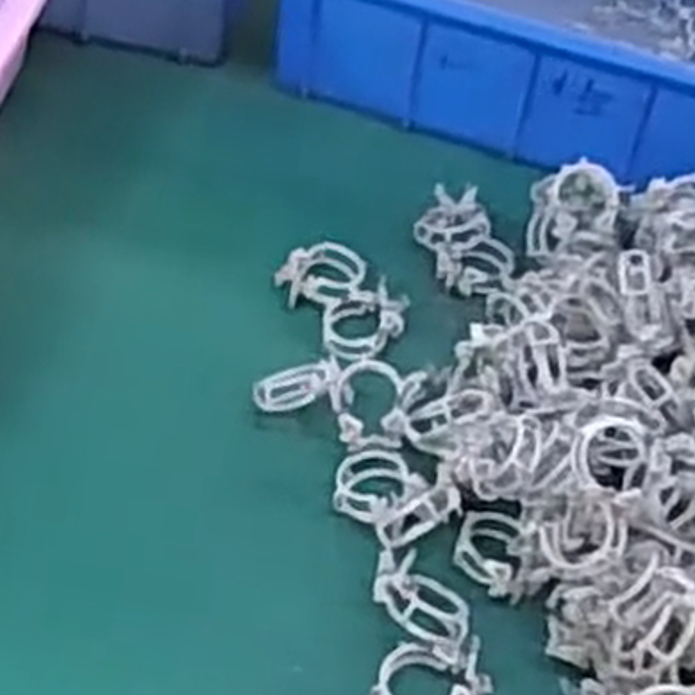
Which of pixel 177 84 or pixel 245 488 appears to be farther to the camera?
pixel 177 84

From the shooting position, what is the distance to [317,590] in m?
0.417

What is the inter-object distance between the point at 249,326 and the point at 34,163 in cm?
11.5

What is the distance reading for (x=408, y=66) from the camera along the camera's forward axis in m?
0.543

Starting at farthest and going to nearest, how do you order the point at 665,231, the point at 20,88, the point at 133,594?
the point at 20,88 → the point at 665,231 → the point at 133,594

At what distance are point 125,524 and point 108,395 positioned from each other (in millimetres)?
52

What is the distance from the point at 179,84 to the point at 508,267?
168 millimetres

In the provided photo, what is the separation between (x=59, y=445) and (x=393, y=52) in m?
0.218

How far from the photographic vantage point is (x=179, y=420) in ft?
1.493

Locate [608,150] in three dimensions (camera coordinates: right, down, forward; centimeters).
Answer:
(10.5, -8.0, 53.6)

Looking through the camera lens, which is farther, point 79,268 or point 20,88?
point 20,88

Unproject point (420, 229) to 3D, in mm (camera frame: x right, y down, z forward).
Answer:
(28, -46, 514)

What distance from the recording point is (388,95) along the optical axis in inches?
21.81

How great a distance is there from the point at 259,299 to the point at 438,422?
9.0 cm

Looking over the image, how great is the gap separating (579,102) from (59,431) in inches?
9.61

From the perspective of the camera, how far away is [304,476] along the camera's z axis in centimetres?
44.5

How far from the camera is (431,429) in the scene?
44.1cm

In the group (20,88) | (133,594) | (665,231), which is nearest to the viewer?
(133,594)

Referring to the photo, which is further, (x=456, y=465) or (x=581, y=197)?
(x=581, y=197)

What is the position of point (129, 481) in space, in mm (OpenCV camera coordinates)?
(-73, 45, 439)

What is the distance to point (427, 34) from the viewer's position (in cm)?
52.8

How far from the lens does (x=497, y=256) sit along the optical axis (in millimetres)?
510

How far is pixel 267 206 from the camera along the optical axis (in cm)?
51.8
